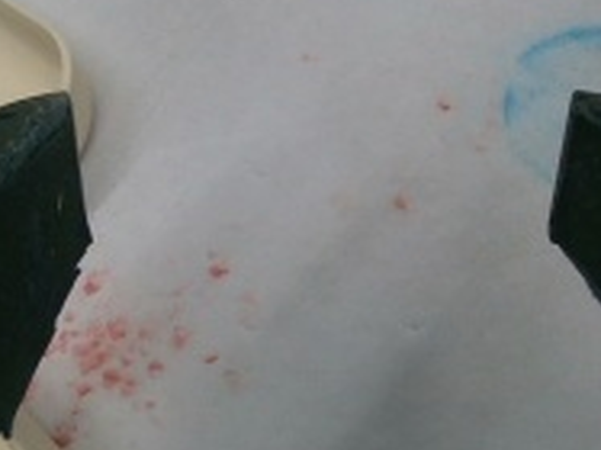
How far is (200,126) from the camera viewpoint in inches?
7.42

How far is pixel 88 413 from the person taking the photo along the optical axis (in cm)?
15.8

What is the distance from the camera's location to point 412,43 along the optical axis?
0.19 meters

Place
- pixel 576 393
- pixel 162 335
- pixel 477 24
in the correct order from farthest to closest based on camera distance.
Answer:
pixel 477 24 > pixel 162 335 > pixel 576 393

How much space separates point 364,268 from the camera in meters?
0.16

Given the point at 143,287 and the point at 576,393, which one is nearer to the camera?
the point at 576,393

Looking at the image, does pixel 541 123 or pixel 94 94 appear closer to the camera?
pixel 541 123

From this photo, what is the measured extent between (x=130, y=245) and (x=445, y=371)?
82 mm

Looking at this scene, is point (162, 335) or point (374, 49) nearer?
point (162, 335)

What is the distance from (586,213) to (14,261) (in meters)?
0.08

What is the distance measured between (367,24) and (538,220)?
7.4 centimetres

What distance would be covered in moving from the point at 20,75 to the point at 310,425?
14.0cm

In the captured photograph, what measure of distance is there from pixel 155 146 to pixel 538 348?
0.11 meters

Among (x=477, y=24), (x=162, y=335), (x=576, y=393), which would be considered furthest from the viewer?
(x=477, y=24)

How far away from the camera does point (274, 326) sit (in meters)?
0.16

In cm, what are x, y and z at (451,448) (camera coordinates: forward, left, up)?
(13.9, -2.9, -4.3)

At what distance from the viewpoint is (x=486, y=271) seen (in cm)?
15.3

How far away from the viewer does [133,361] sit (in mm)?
161

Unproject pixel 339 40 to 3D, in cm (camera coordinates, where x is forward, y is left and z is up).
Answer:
(19.2, -1.1, 5.2)

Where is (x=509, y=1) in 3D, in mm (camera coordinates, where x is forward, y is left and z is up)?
(185, -56, 60)

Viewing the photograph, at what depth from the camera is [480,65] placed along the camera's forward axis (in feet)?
0.58

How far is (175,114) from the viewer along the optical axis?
0.19 meters

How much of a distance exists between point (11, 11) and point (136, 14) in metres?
0.04
